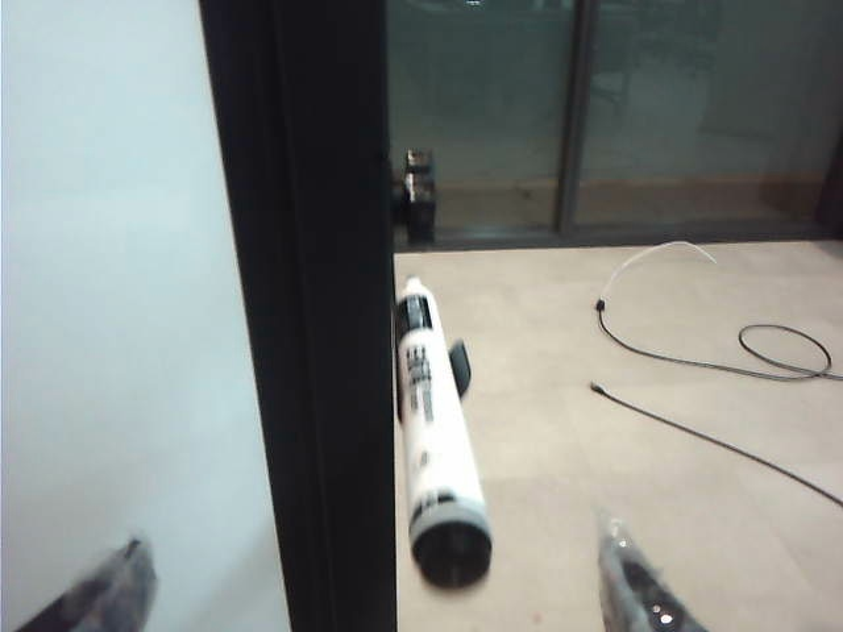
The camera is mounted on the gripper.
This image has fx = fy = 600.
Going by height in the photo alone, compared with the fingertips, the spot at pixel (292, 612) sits lower.
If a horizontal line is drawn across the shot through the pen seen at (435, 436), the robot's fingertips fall below it.
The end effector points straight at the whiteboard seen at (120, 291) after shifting 6.8 cm left and 1.0 cm up.
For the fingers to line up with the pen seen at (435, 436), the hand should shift 1.0 cm right.
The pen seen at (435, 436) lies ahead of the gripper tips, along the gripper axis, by 3.7 cm.
